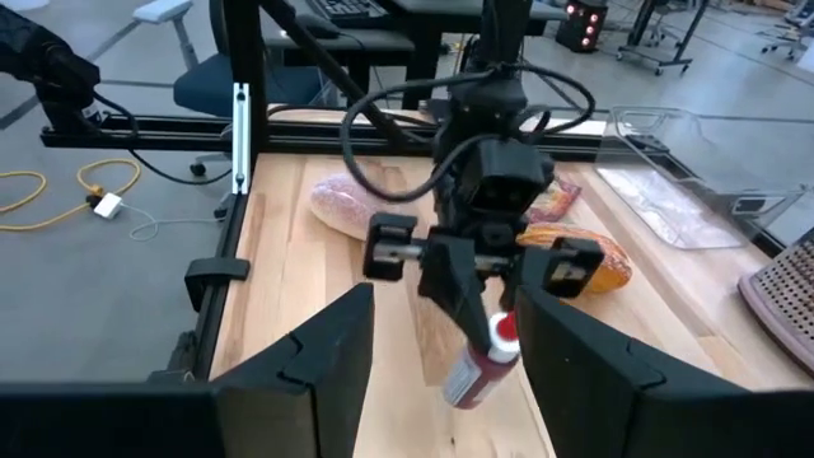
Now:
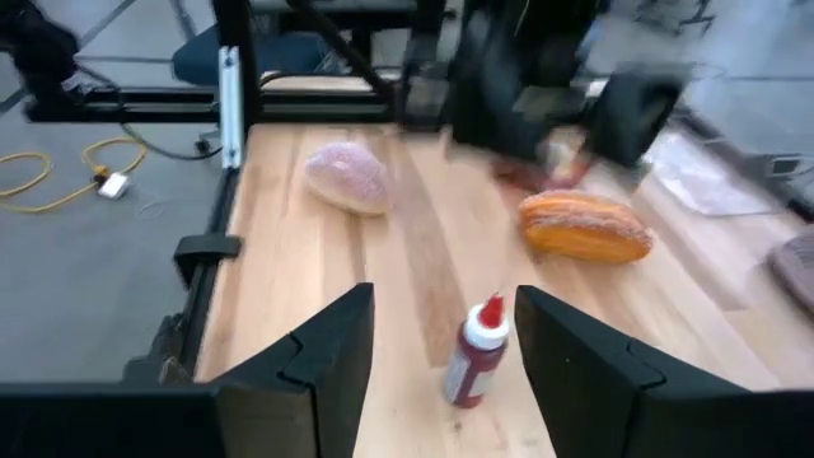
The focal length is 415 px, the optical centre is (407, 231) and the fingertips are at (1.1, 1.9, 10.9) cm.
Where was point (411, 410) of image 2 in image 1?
[408, 426]
